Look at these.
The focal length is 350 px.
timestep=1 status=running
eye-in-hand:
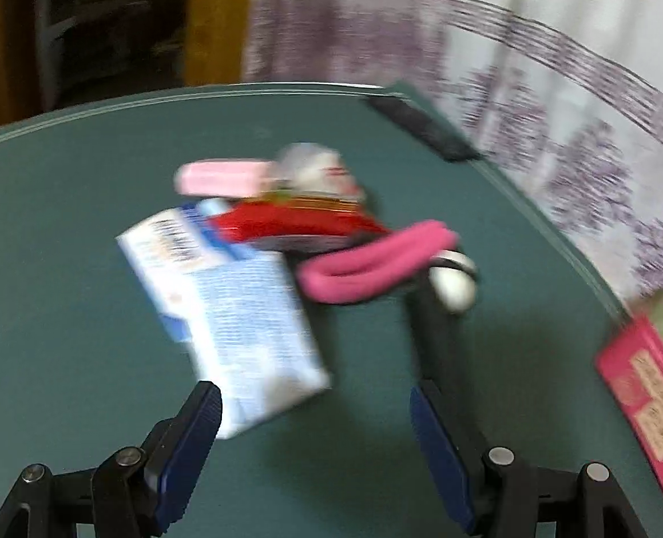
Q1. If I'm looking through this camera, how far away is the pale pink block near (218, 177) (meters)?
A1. 0.218 m.

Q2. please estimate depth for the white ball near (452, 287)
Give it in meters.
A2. 0.210 m.

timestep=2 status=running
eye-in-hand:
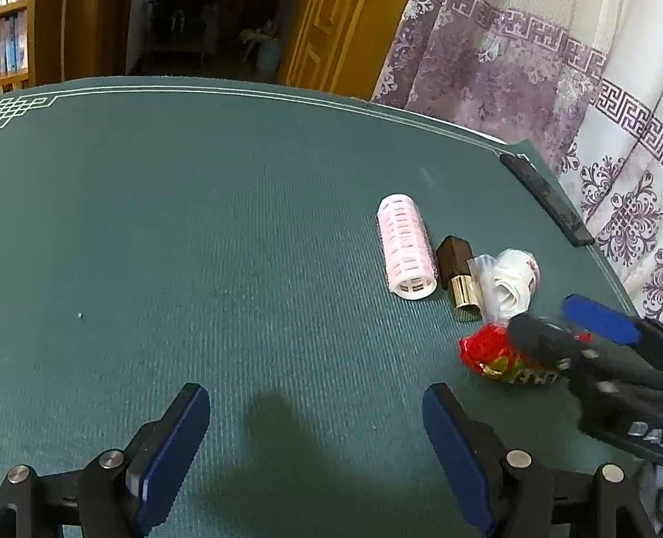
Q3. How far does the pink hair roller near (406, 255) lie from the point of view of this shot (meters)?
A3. 0.203 m.

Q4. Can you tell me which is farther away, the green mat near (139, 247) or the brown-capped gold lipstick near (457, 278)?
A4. The brown-capped gold lipstick.

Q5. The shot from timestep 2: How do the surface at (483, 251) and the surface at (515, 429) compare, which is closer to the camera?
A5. The surface at (515, 429).

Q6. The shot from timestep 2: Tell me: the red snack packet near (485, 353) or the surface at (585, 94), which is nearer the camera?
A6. The red snack packet near (485, 353).

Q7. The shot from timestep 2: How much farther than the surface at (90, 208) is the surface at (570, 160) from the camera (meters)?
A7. 0.243 m.

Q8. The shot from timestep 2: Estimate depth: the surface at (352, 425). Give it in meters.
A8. 0.147 m.

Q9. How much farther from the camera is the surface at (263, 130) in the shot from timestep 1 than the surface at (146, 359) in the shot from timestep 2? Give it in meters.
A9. 0.201 m.

